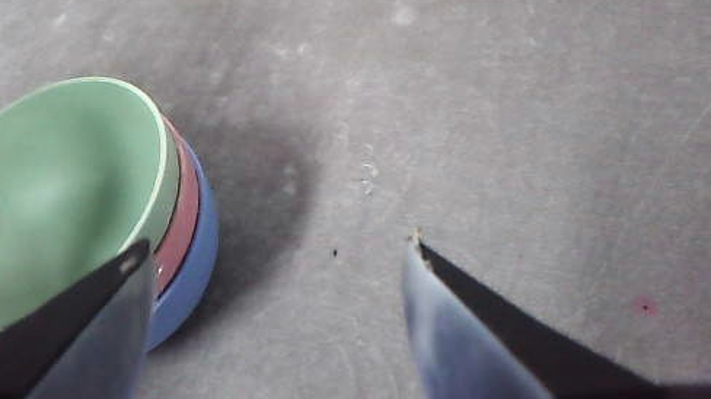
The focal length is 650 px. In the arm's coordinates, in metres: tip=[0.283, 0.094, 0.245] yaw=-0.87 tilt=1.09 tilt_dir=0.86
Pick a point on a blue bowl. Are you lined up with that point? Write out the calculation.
Blue bowl: pixel (175, 305)
Where the gripper would land if lowered vertically: below the picture
Error right in the picture ≈ -0.108 m
Error up in the picture ≈ 0.083 m
Picture right, in the arm's axes = (cos(yaw), sin(yaw)) = (cos(-0.87), sin(-0.87)) = (0.645, -0.764)
Picture up, in the arm's axes = (-sin(yaw), cos(yaw)) = (0.764, 0.645)
Move = error right × picture right + error up × picture up = -0.108 × (0.645, -0.764) + 0.083 × (0.764, 0.645) = (-0.006, 0.136) m
Goal = tip + move = (0.283, 0.094) + (-0.006, 0.136) = (0.277, 0.230) m
Distance to move = √((-0.006)² + 0.136²) = 0.136 m
Lined up (within 0.02 m)? 0.136 ≥ 0.02, so no
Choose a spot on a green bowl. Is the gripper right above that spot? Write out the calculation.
Green bowl: pixel (66, 178)
Where the gripper would land if lowered vertically: below the picture
Error right in the picture ≈ -0.196 m
Error up in the picture ≈ 0.183 m
Picture right, in the arm's axes = (cos(yaw), sin(yaw)) = (cos(-0.87), sin(-0.87)) = (0.645, -0.764)
Picture up, in the arm's axes = (-sin(yaw), cos(yaw)) = (0.764, 0.645)
Move = error right × picture right + error up × picture up = -0.196 × (0.645, -0.764) + 0.183 × (0.764, 0.645) = (0.013, 0.268) m
Goal = tip + move = (0.283, 0.094) + (0.013, 0.268) = (0.296, 0.362) m
Distance to move = √(0.013² + 0.268²) = 0.268 m
Lined up (within 0.02 m)? 0.268 ≥ 0.02, so no
